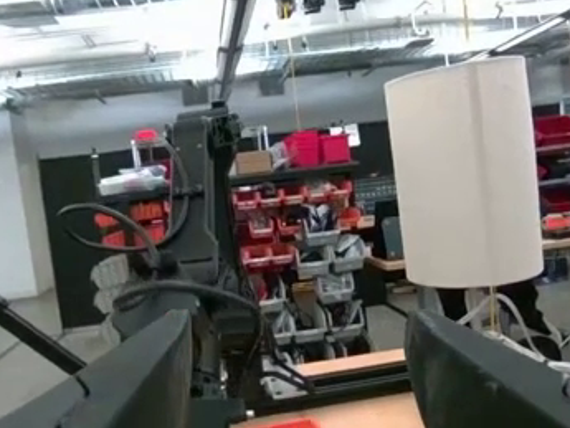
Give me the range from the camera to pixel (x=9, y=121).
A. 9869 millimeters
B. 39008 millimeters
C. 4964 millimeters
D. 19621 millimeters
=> C.
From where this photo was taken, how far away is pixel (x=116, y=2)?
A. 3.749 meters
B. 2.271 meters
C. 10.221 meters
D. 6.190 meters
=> A.
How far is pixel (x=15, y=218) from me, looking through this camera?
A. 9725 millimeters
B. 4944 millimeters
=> B.
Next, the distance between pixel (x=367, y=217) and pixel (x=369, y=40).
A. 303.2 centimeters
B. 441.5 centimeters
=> A.
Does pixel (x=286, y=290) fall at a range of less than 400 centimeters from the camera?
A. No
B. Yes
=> B.
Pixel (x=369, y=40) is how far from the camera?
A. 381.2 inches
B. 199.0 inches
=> B.
